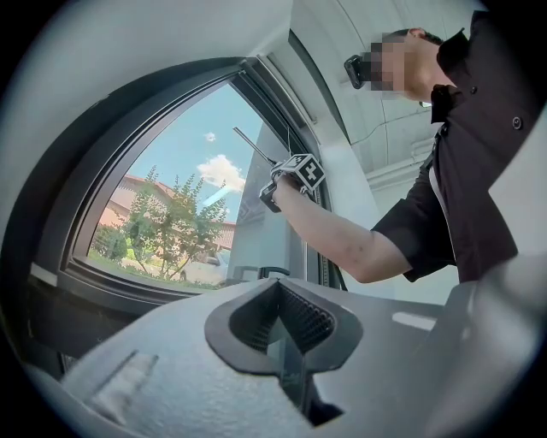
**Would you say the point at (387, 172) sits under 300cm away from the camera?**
yes

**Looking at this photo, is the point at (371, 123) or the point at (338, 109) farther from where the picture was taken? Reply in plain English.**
The point at (371, 123) is farther.

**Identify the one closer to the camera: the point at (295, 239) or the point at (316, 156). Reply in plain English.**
The point at (295, 239) is nearer.

